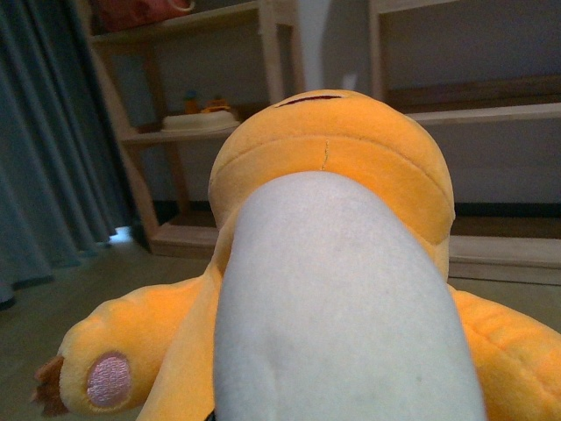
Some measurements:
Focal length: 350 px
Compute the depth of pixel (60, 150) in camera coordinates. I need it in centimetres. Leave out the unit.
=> 119.7
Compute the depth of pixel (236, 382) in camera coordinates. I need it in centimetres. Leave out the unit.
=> 9.9
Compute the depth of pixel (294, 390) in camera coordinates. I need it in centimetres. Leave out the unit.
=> 8.8
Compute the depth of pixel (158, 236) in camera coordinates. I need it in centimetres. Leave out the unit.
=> 119.8
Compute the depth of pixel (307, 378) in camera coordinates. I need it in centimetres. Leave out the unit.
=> 8.8
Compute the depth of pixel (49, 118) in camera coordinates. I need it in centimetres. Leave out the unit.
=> 115.3
